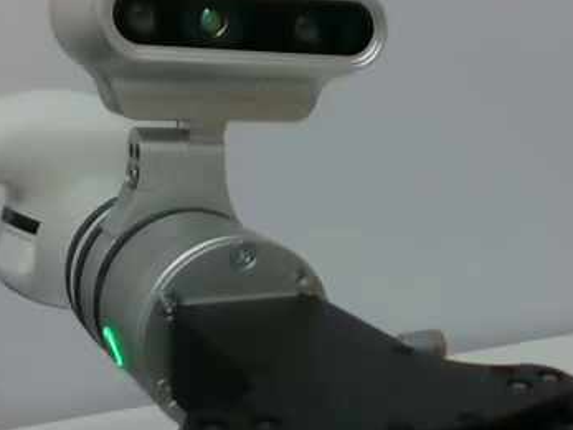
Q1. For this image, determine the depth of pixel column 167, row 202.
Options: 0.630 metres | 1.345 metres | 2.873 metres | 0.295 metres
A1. 0.295 metres

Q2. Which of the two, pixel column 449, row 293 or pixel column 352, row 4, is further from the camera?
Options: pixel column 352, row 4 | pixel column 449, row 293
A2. pixel column 449, row 293

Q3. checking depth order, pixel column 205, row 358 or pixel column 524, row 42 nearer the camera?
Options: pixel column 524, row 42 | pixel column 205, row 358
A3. pixel column 205, row 358

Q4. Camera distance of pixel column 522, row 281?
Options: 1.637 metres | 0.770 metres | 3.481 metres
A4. 0.770 metres

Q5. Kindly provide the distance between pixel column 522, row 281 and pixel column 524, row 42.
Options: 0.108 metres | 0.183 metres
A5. 0.183 metres

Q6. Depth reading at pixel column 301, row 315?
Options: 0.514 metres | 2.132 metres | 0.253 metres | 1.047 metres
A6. 0.253 metres

